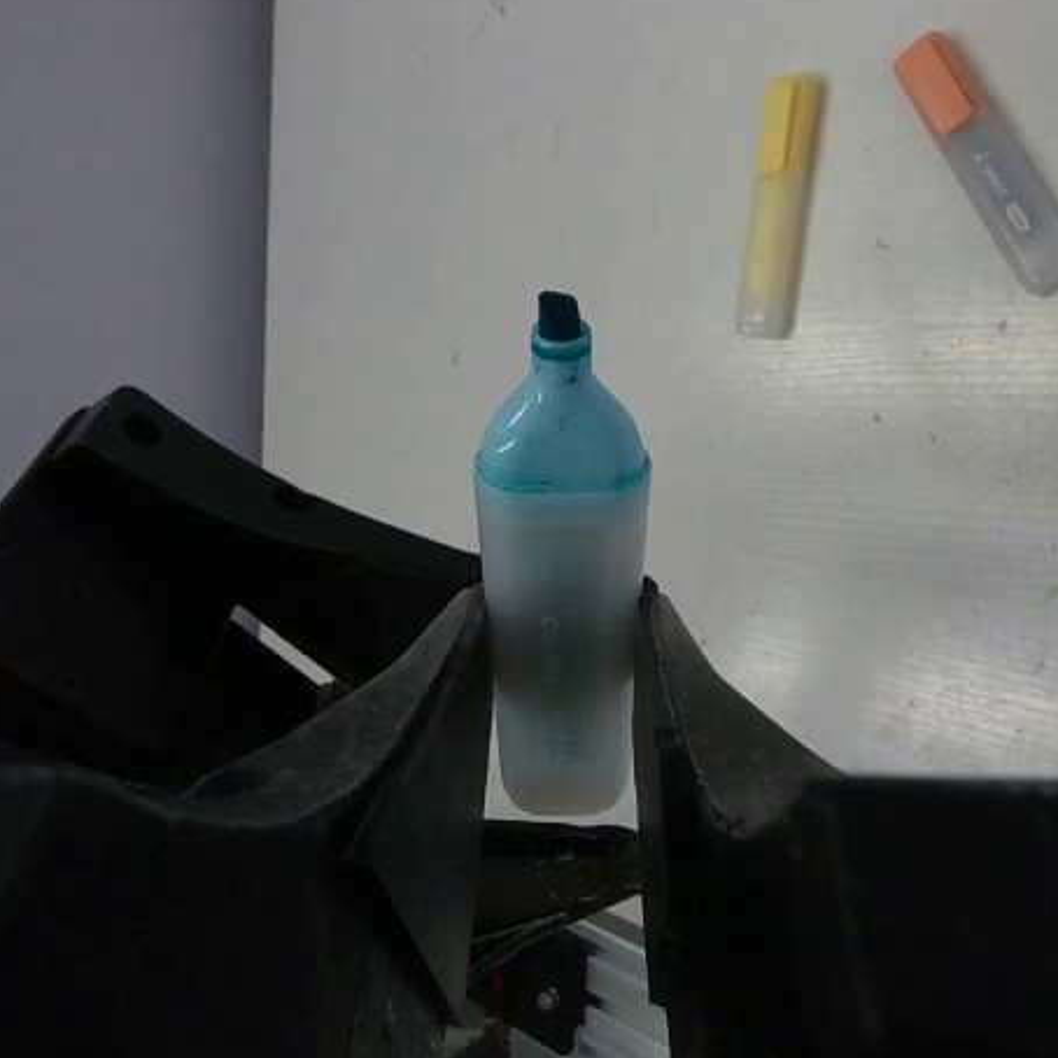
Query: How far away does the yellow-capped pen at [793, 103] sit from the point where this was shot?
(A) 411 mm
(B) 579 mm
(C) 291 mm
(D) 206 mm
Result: A
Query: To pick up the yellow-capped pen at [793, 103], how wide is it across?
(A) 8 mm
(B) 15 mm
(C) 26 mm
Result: C
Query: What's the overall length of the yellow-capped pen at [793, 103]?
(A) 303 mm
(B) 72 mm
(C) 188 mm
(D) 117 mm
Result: D
